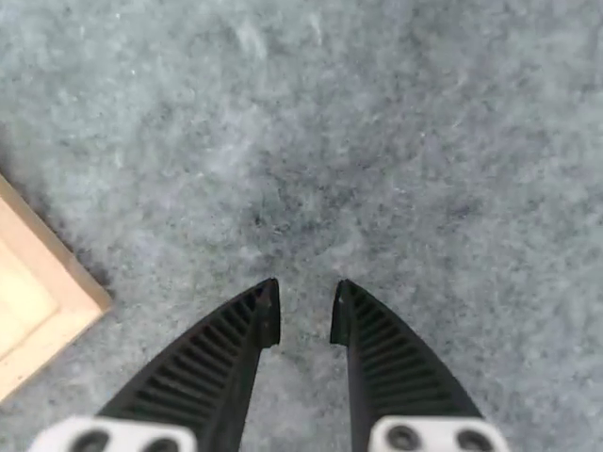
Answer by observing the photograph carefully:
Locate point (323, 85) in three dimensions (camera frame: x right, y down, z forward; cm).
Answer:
(0.9, -4.4, 13.9)

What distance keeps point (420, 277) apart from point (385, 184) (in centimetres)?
3.3

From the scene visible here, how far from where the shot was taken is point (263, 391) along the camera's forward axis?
0.480 feet

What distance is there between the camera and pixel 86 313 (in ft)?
0.460

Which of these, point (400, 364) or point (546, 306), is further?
point (546, 306)

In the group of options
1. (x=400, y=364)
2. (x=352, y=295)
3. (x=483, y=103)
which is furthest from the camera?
(x=483, y=103)

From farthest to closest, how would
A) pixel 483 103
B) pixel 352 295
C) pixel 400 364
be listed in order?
pixel 483 103
pixel 352 295
pixel 400 364

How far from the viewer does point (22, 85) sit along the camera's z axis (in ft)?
0.464

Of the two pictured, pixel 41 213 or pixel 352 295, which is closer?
pixel 352 295

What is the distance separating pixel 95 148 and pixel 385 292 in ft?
0.354

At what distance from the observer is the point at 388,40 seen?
0.451 ft

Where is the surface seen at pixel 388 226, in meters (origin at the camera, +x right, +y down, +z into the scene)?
(0.030, 0.002, 0.141)

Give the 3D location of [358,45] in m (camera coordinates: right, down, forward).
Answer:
(0.020, -0.056, 0.138)

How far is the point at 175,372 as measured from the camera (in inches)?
3.51

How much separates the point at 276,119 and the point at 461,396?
96 millimetres

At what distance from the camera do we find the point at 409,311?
14.3 centimetres

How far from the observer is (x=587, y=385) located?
143 mm

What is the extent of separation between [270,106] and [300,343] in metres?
0.079

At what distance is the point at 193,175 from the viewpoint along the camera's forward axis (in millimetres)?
142

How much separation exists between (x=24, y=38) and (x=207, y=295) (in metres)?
0.104

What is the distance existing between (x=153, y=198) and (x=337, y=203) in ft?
0.202

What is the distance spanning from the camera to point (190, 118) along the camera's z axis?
141 millimetres
